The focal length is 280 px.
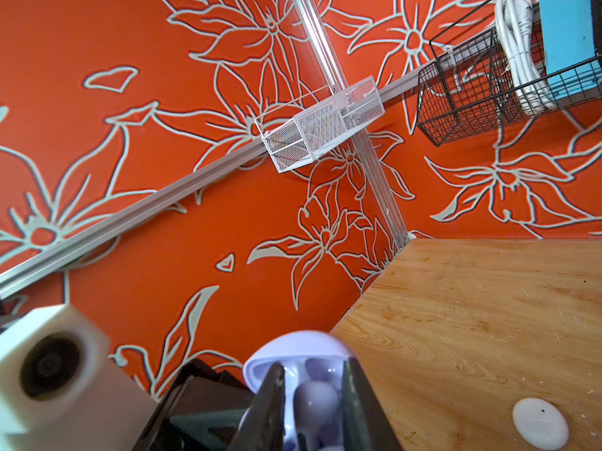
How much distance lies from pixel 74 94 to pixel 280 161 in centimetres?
36.5

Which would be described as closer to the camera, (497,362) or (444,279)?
(497,362)

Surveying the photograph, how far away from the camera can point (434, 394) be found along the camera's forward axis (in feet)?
1.34

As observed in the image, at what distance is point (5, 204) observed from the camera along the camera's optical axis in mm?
424

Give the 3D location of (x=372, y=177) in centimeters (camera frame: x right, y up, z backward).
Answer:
(21.7, 13.5, -81.5)

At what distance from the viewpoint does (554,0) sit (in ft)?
1.10

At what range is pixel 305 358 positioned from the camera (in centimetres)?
10.3

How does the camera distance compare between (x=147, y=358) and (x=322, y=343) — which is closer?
(x=322, y=343)

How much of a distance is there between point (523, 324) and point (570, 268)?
0.15 m

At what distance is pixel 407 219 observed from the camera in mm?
831

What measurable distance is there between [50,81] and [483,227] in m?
0.90

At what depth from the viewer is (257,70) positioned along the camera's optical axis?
0.64 meters

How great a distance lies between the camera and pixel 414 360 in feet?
1.55

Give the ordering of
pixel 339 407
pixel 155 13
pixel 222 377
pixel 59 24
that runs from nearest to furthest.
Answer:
pixel 339 407 → pixel 222 377 → pixel 59 24 → pixel 155 13

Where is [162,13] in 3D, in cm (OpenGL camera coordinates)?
(-26.7, 38.7, -53.9)

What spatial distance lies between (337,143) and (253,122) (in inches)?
8.09

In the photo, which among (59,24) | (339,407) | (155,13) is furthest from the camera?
(155,13)

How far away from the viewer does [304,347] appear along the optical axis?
0.344 feet

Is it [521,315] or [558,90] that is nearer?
[558,90]

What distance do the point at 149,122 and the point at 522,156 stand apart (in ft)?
2.38

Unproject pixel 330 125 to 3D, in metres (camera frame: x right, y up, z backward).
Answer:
(0.060, 0.189, -0.547)

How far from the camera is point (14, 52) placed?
0.43m

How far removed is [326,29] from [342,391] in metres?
0.81
